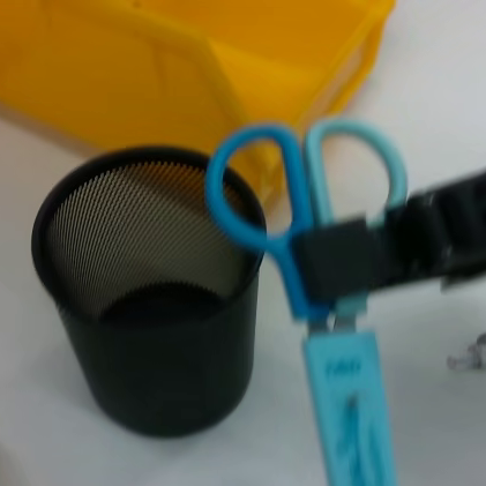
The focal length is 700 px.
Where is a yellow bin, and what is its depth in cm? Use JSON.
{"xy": [119, 74], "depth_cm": 33.0}
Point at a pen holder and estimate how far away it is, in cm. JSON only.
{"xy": [149, 285], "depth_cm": 34.2}
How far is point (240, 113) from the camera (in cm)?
30.4
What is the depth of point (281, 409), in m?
0.315
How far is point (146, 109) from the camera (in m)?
0.340
